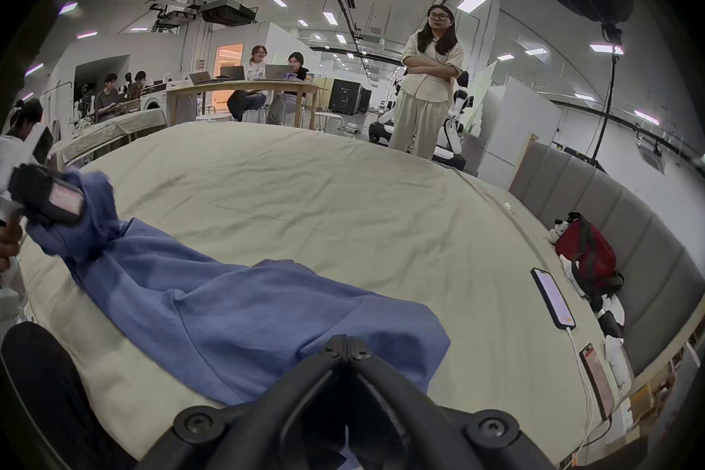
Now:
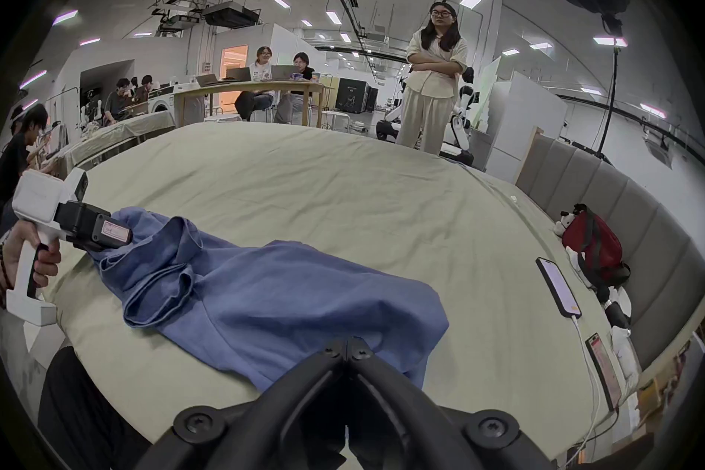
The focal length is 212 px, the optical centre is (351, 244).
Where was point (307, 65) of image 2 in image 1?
[301, 65]
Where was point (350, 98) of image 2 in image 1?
[343, 99]
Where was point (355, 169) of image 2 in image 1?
[349, 175]
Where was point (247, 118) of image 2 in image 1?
[239, 118]
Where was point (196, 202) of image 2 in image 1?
[182, 210]
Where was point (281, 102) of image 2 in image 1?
[274, 102]
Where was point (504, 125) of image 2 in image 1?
[497, 129]
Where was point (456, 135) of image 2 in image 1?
[449, 138]
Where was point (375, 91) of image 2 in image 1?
[368, 93]
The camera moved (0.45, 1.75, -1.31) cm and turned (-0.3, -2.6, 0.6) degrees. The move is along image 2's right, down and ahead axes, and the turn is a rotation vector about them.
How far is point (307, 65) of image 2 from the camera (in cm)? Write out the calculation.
Same point in image 1: (301, 65)
Lens distortion: too large to triangulate
Depth by eye ≈ 184.5 cm
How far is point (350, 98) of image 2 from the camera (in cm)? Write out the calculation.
Same point in image 1: (343, 99)
Lens distortion: too large to triangulate
Depth by eye ≈ 618.6 cm
